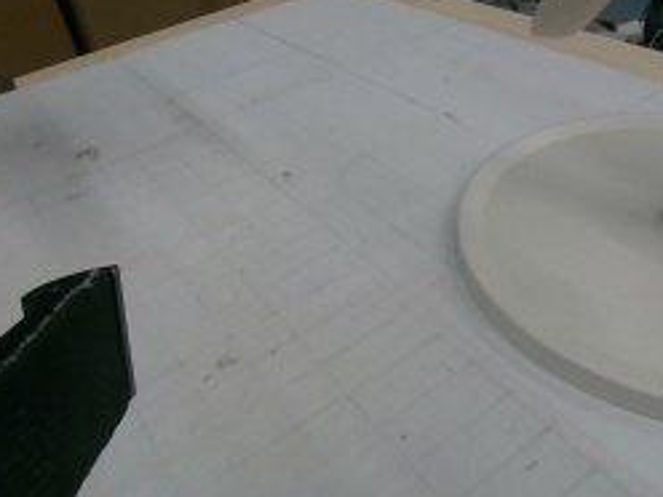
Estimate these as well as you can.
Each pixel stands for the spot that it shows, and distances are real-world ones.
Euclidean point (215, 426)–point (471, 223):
150 mm
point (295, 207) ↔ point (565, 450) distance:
191 mm
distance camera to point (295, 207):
330 mm
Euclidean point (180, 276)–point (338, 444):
130 mm
